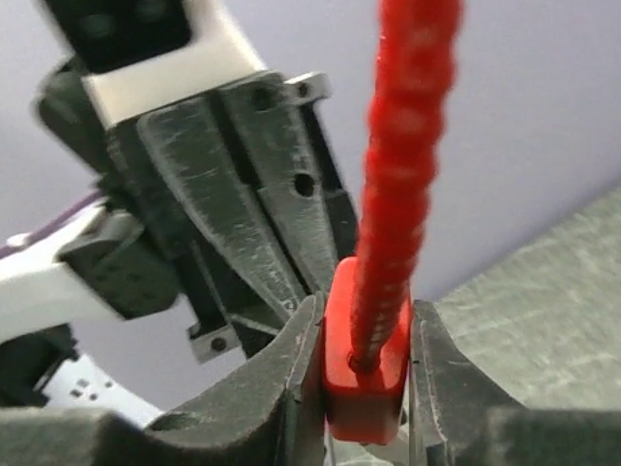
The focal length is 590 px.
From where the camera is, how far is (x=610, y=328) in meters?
0.608

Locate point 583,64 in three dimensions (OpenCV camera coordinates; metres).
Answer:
(0.355, -0.220, 0.719)

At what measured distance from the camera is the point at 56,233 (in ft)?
1.282

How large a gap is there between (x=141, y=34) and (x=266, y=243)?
0.082 meters

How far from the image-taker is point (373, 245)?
0.260 feet

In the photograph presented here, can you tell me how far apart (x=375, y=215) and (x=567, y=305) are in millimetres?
675

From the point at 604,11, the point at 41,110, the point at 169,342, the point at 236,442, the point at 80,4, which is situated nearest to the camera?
the point at 236,442

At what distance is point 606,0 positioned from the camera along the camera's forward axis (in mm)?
685

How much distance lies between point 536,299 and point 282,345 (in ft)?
2.213

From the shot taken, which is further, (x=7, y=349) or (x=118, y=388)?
(x=118, y=388)

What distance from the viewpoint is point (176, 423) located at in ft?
0.240

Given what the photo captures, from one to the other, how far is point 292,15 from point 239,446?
66.7 cm

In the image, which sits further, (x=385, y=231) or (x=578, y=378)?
(x=578, y=378)

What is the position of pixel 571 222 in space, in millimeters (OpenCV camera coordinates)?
(365, -15, 775)

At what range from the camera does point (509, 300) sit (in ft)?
2.435

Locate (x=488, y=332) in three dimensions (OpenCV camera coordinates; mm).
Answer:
(227, 128, 725)

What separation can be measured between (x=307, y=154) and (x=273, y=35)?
525 millimetres

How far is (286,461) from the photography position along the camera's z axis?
8.8 cm

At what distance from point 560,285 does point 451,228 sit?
0.176 metres

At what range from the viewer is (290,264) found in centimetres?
19.0

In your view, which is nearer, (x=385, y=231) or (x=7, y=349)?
(x=385, y=231)

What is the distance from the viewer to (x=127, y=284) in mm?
335

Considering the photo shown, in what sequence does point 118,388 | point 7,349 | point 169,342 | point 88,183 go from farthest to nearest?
point 169,342
point 88,183
point 118,388
point 7,349
